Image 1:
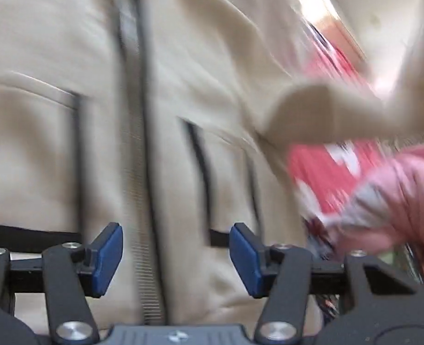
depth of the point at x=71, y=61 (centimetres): 26.0
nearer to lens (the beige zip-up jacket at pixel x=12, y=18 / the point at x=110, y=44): beige zip-up jacket at pixel x=12, y=18
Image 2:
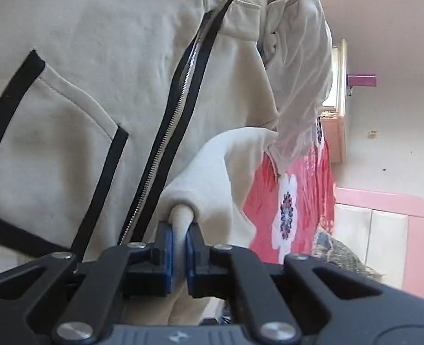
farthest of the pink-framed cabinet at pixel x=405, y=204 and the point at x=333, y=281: pink-framed cabinet at pixel x=405, y=204
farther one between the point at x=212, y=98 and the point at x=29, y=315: point at x=212, y=98
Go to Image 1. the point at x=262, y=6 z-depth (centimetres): 55.5
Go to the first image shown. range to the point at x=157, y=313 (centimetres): 23.0
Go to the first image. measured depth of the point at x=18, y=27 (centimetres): 23.1
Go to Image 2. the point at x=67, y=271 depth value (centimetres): 8.5
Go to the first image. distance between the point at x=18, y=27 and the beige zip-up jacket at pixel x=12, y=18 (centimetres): 1.0
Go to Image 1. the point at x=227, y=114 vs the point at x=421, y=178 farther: point at x=421, y=178
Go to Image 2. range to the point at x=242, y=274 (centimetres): 8.9
